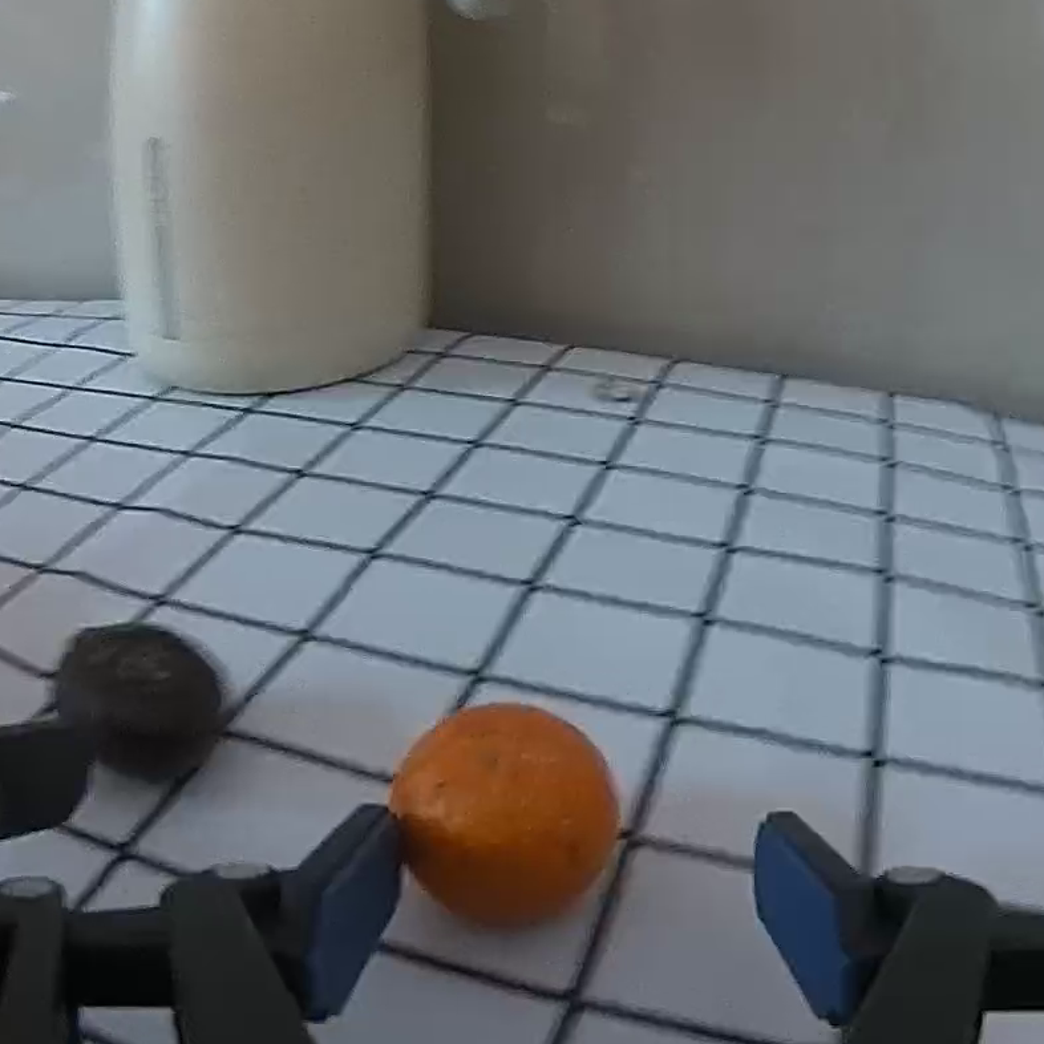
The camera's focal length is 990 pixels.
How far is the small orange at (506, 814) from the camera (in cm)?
16.8
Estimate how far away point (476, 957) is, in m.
0.165
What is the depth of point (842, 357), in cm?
41.7
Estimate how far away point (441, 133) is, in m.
0.410
